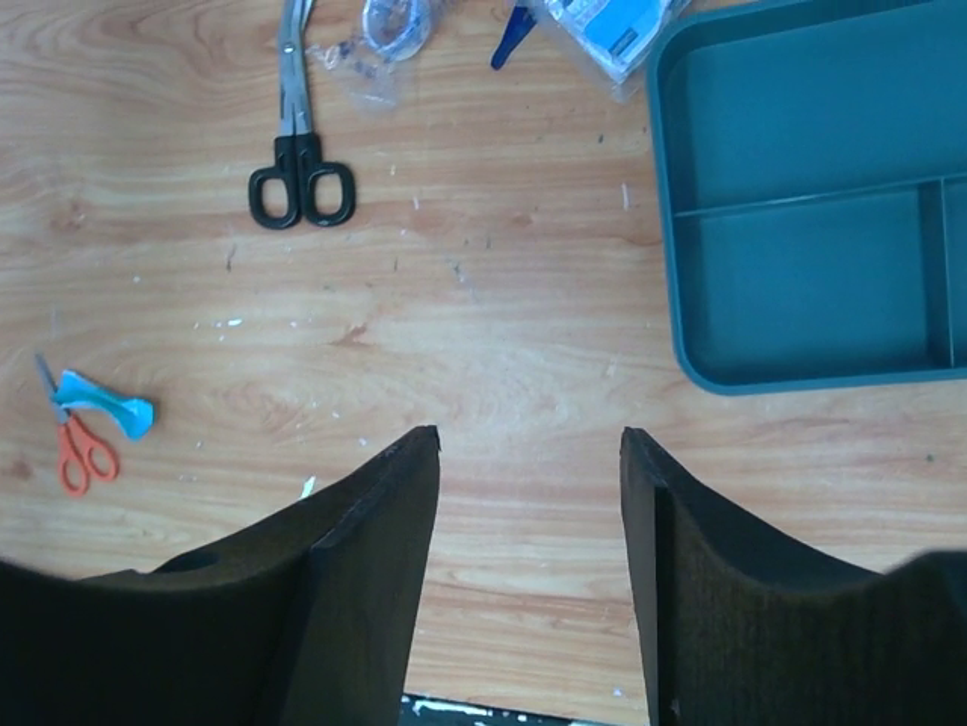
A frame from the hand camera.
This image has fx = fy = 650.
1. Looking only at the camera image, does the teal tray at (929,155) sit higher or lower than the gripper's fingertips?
higher
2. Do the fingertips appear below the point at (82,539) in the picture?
no
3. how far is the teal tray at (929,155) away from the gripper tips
roughly 22.6 cm
